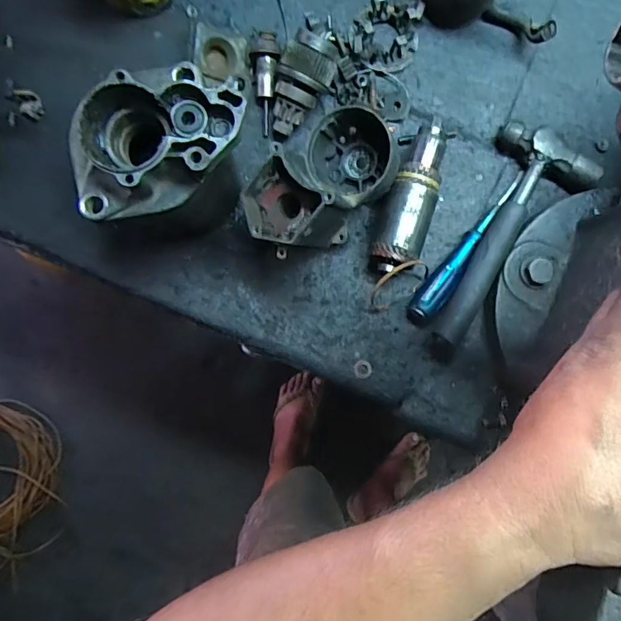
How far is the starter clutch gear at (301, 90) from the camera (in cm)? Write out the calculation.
Opposite edges: (325, 32), (279, 138)
Physical size ≈ 11.5 cm
Size in pixels = √((325 − 279)² + (138 − 32)²) = 116 px
Focal length ≈ 470 px
Depth = focal length × physical size / size in pixels = 470 × 11.5 / 116 = 46.6 cm
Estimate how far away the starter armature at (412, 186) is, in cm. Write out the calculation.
Opposite edges: (435, 119), (385, 273)
Physical size ≈ 16.0 cm
Size in pixels = √((435 − 385)² + (273 − 119)²) = 162 px
Depth = focal length × physical size / size in pixels = 470 × 16.0 / 162 = 46.4 cm
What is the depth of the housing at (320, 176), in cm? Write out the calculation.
Opposite edges: (252, 179), (394, 179)
Physical size ≈ 13.1 cm
Size in pixels = 394 − 252 = 142 px
Depth = focal length × physical size / size in pixels = 470 × 13.1 / 142 = 43.4 cm
